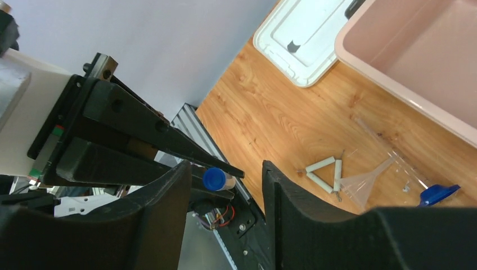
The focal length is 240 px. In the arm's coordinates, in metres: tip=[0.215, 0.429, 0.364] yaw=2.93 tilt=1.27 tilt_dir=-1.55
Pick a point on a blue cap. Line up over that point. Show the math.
Blue cap: at (214, 179)
Spot straight below the gripper: (351, 195)
Gap right in the picture ~ -0.023 m
Gap up in the picture ~ -0.005 m (as if seen from straight overhead; perspective puts the point's pixel above the landing spot)
Picture right, in the arm's axes = (cos(yaw), sin(yaw)) = (cos(2.93), sin(2.93)) = (-0.978, 0.210)
Picture up, in the arm's axes = (-sin(yaw), cos(yaw)) = (-0.210, -0.978)
Move = gap right * picture right + gap up * picture up = -0.023 * (-0.978, 0.210) + (-0.005) * (-0.210, -0.978) = (0.024, 0.000) m
New position = tip + move = (0.215, 0.429) + (0.024, 0.000) = (0.239, 0.429) m
Length of the move = sqrt(0.024**2 + 0.000**2) = 0.024 m
Lined up to begin with (within 0.02 m)? 0.024 >= 0.02, so no
